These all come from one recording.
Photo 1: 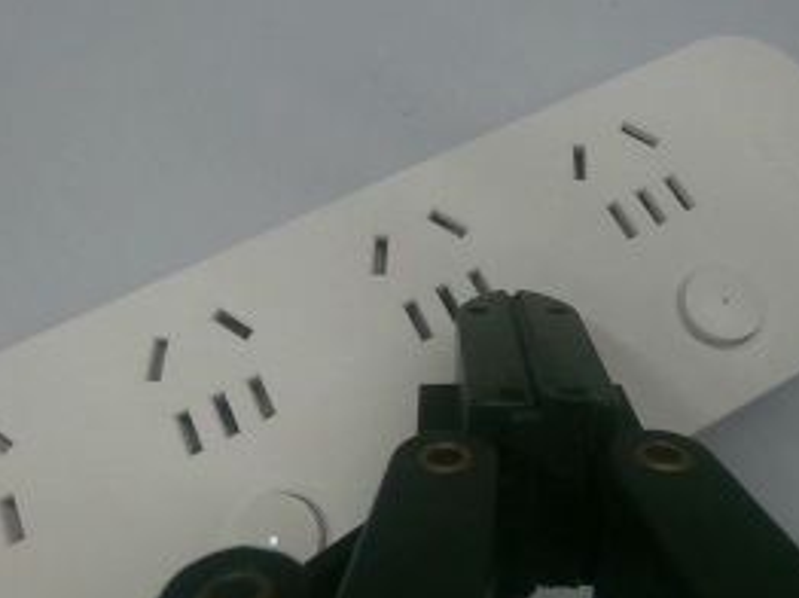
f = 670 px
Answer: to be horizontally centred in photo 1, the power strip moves right.
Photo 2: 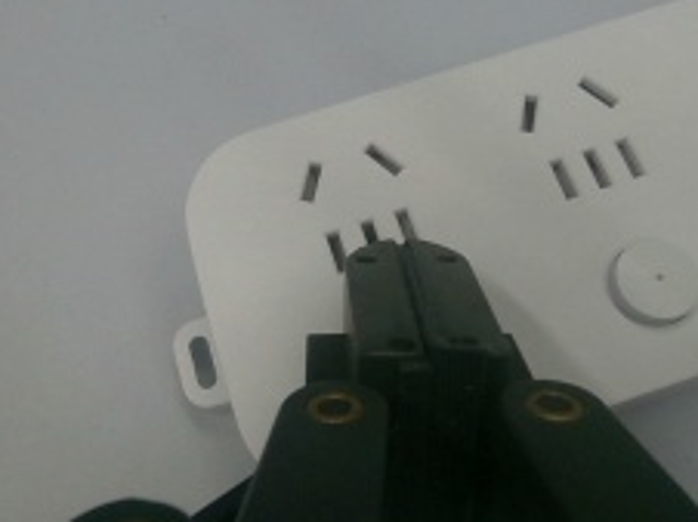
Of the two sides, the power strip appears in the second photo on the right.
